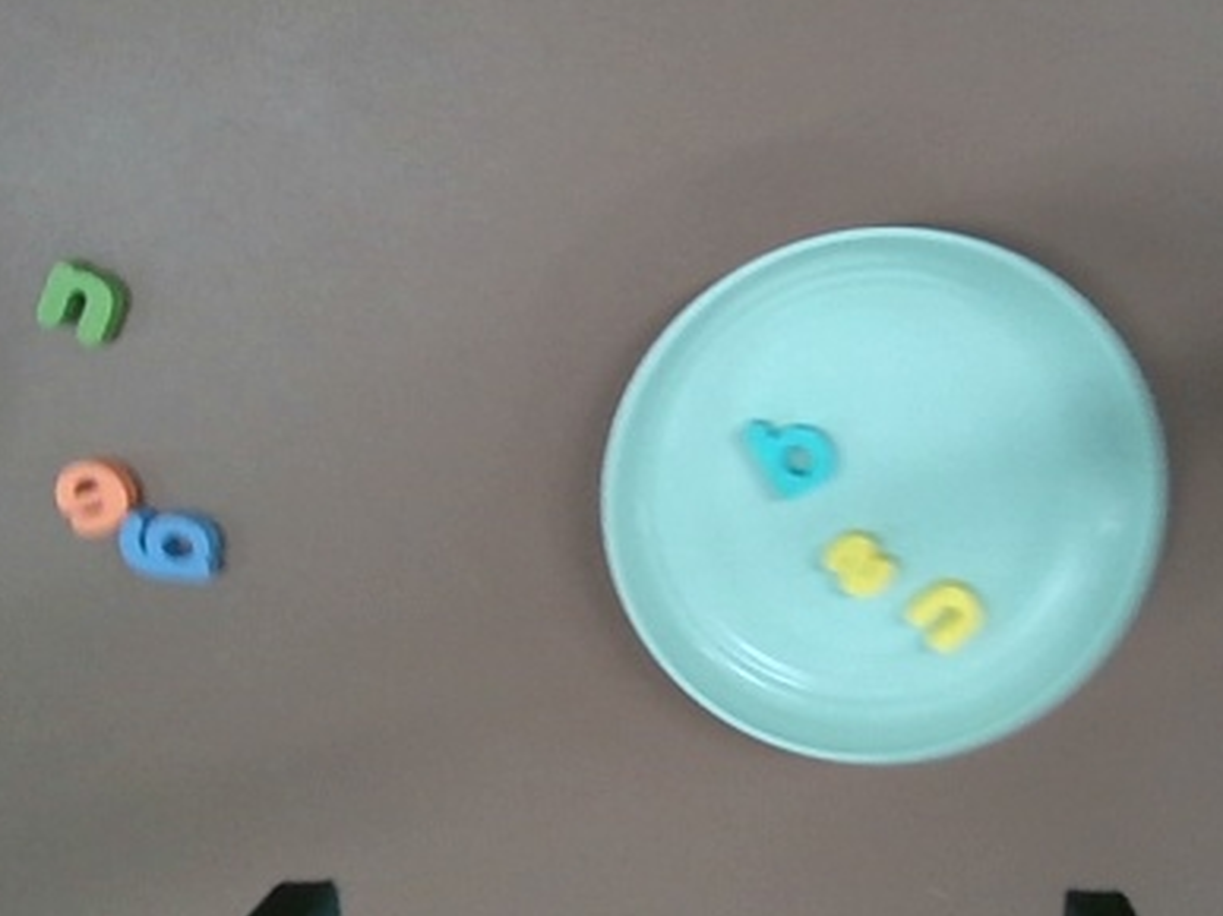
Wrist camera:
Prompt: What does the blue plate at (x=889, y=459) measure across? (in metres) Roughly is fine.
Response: Approximately 0.20 m.

